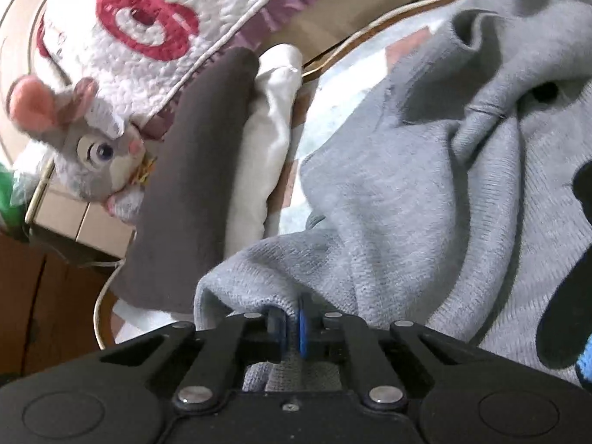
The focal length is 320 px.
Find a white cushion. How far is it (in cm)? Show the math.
Position in the image: (268, 136)
Edges: (239, 148), (286, 157)
Size in the image = √((286 − 239)² + (157 − 148)²) = 48 px
Physical size ≈ 6.4 cm
Distance from the camera = focal length × physical size / size in the image = 320 × 6.4 / 48 = 42.7 cm
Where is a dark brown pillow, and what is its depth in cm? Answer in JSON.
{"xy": [194, 197], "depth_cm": 34.0}
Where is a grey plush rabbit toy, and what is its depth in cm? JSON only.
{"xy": [95, 145], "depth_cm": 52.4}
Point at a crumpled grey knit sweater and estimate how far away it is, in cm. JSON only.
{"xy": [402, 206], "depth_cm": 18.5}
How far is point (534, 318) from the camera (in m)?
0.13
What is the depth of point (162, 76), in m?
0.60
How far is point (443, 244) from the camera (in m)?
0.16
